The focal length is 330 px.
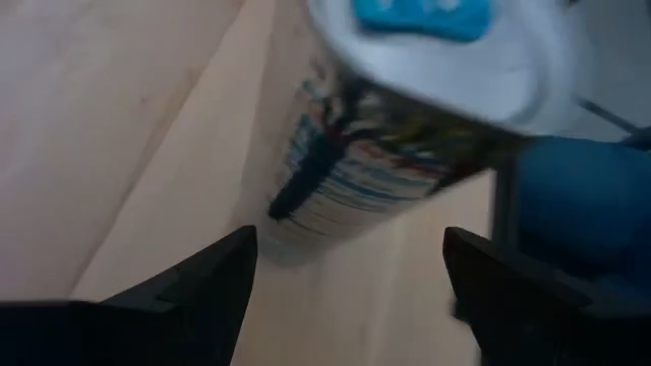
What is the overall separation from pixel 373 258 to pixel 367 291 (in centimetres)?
1.9

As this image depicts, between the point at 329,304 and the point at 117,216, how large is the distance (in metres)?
0.11

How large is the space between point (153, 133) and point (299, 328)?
126mm

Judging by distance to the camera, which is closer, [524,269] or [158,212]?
[524,269]

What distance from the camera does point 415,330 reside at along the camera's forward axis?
18.6 cm

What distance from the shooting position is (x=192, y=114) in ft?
0.59

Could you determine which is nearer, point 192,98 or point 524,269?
point 524,269

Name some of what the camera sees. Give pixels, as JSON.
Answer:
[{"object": "slim metal can", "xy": [408, 112]}]

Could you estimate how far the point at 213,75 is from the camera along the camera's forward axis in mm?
192

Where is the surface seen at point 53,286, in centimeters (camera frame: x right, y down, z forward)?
(-11.6, 4.2, 13.8)

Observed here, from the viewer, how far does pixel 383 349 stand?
0.18 meters

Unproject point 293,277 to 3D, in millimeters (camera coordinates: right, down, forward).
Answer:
(-18, 47, 172)

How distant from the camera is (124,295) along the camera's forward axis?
0.06 metres

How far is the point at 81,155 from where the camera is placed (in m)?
0.16

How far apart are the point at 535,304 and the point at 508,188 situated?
7.76 inches

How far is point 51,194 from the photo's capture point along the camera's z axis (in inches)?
5.81

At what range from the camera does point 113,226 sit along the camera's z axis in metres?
0.15

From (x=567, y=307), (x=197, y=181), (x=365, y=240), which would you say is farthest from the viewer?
(x=365, y=240)
